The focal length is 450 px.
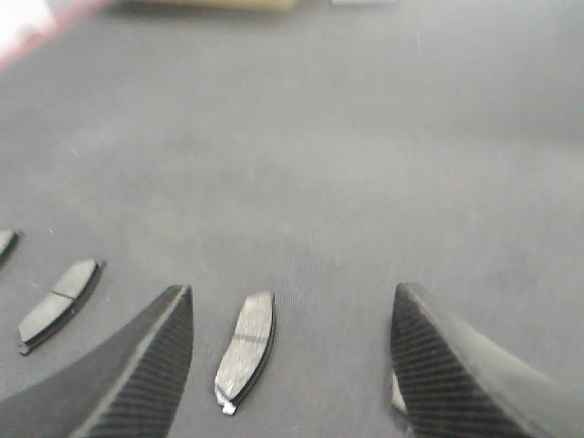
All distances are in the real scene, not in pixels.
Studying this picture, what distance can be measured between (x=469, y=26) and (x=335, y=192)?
51.0 cm

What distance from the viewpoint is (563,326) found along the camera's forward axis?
1.285 feet

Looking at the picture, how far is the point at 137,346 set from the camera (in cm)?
8.7

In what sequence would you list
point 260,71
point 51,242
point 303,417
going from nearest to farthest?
point 303,417, point 51,242, point 260,71

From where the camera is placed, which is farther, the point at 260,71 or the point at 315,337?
the point at 260,71

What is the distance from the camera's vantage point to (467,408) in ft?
0.26

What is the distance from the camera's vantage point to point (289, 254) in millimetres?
482

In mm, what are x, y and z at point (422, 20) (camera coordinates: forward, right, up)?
(878, 254, 357)

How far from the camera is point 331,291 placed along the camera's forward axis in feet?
1.45

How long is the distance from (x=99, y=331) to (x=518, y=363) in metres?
0.43

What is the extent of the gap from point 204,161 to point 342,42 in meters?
0.40

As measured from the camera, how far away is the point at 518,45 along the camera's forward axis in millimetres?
770

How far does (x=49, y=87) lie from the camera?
2.735 feet

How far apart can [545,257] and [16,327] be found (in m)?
0.53

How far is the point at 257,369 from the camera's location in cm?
38.5

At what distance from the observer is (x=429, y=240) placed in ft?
1.56

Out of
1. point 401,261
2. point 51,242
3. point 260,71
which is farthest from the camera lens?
point 260,71

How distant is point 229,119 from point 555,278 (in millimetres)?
477

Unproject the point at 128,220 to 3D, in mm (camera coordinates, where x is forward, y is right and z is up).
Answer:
(547, -197, -19)

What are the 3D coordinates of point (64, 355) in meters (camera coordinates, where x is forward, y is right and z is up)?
(0.423, -0.211, -0.141)

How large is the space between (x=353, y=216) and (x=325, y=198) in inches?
1.78

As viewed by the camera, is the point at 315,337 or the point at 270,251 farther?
the point at 270,251

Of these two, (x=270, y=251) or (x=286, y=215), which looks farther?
(x=286, y=215)
